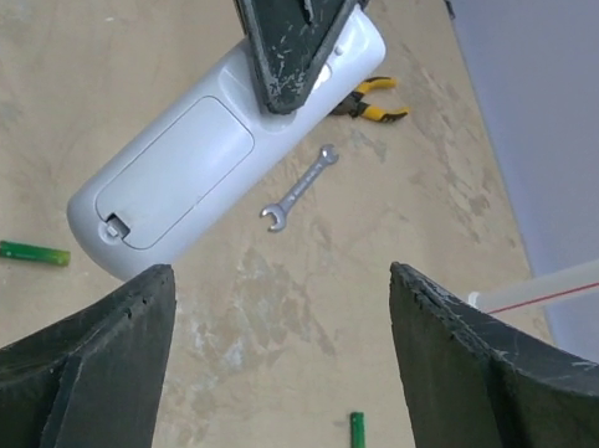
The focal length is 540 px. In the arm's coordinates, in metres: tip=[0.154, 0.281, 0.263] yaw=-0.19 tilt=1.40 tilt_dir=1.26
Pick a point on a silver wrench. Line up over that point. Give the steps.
Silver wrench: at (277, 210)
Going straight down, the gripper lands at: (48, 400)
Offset right in the image ≈ 0.158 m
Offset up in the image ≈ 0.175 m
Image right, in the arm's axes = (cos(yaw), sin(yaw)) = (cos(-0.19), sin(-0.19)) = (0.982, -0.189)
Image up, in the arm's axes = (-sin(yaw), cos(yaw)) = (0.189, 0.982)
Move = offset right · image right + offset up · image up = 0.158 · (0.982, -0.189) + 0.175 · (0.189, 0.982) = (0.188, 0.142) m
Goal = tip + move = (0.154, 0.281) + (0.188, 0.142) = (0.342, 0.423) m
Distance to move = √(0.188² + 0.142²) = 0.236 m
Lined up before the move (within 0.02 m)? 0.236 ≥ 0.02, so no
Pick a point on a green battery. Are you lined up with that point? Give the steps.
Green battery: at (18, 251)
Going straight down, the gripper lands at: (48, 400)
Offset right in the image ≈ -0.039 m
Offset up in the image ≈ 0.082 m
Image right, in the arm's axes = (cos(yaw), sin(yaw)) = (cos(-0.19), sin(-0.19)) = (0.982, -0.189)
Image up, in the arm's axes = (-sin(yaw), cos(yaw)) = (0.189, 0.982)
Move = offset right · image right + offset up · image up = -0.039 · (0.982, -0.189) + 0.082 · (0.189, 0.982) = (-0.023, 0.088) m
Goal = tip + move = (0.154, 0.281) + (-0.023, 0.088) = (0.131, 0.369) m
Distance to move = √((-0.023)² + 0.088²) = 0.091 m
Lined up (within 0.02 m)? 0.091 ≥ 0.02, so no
